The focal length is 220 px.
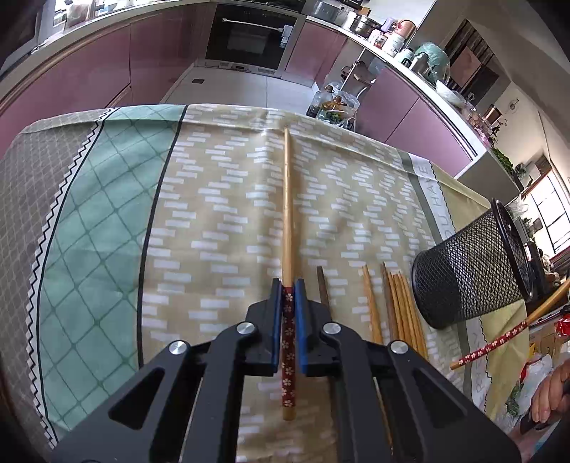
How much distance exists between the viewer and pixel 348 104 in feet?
4.34

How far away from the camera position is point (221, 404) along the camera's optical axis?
4.4 centimetres

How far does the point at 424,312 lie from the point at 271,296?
0.14 metres

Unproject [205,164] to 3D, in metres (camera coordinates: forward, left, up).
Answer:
(0.156, 0.063, 0.051)

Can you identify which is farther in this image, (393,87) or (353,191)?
(393,87)

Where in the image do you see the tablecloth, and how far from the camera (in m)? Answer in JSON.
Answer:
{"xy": [221, 228], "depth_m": 0.136}

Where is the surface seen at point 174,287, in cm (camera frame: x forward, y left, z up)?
(10.9, 6.3, -3.2)

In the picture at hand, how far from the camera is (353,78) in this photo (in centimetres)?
130.9

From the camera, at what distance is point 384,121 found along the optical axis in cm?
97.5

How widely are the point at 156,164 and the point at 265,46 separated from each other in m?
2.25

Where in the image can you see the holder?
[474, 274]

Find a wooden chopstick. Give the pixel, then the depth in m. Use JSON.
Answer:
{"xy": [288, 214], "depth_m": 0.153}

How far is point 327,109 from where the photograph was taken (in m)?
1.32

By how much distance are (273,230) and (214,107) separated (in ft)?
0.46

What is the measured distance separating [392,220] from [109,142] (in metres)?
0.27

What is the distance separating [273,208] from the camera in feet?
0.51

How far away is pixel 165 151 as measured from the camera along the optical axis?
0.15 metres

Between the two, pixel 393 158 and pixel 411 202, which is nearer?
pixel 411 202

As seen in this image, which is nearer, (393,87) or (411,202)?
(411,202)

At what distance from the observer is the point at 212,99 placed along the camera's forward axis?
139.6 cm
